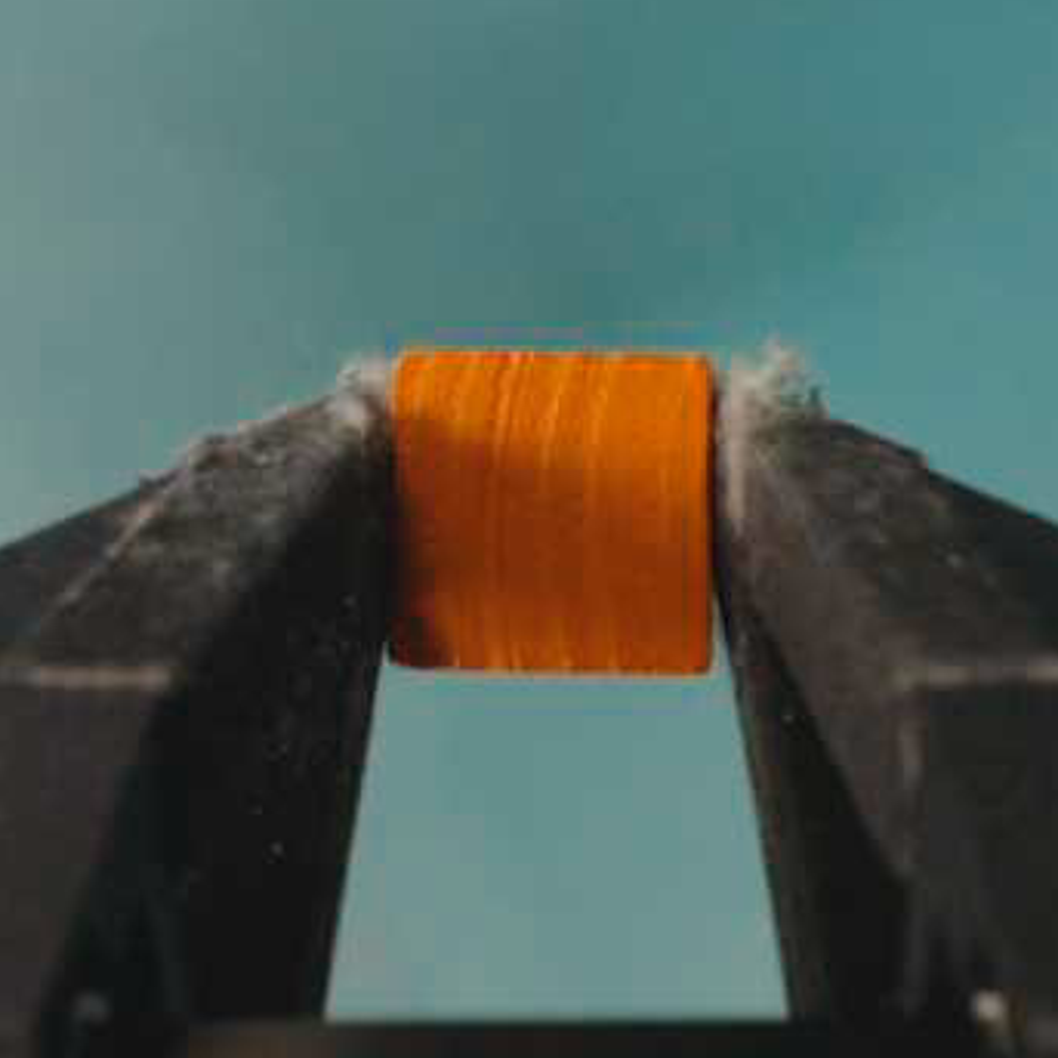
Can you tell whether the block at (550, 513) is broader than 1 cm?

yes

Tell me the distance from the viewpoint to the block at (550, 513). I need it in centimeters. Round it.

I'd say 14 cm.

